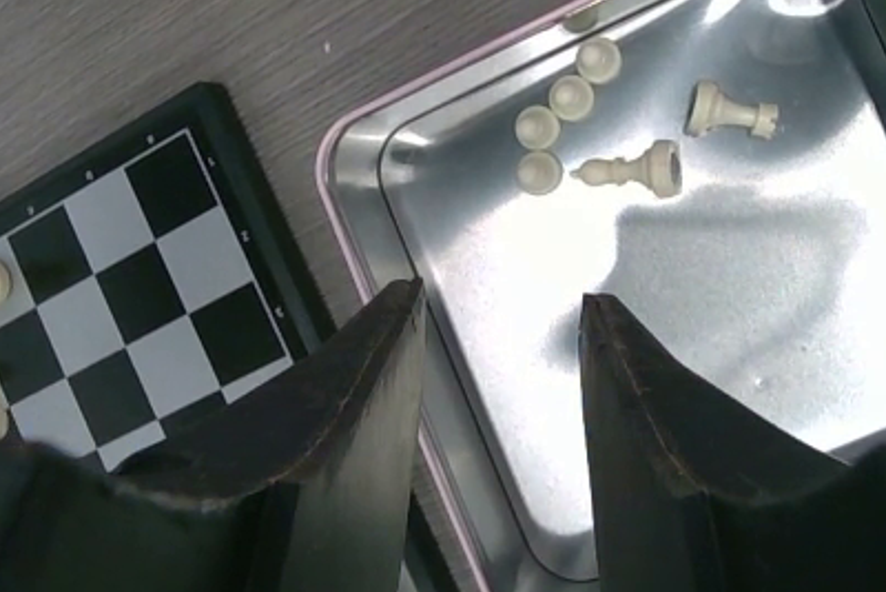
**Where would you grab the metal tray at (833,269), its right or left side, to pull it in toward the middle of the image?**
Left

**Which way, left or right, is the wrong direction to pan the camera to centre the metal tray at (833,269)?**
Left

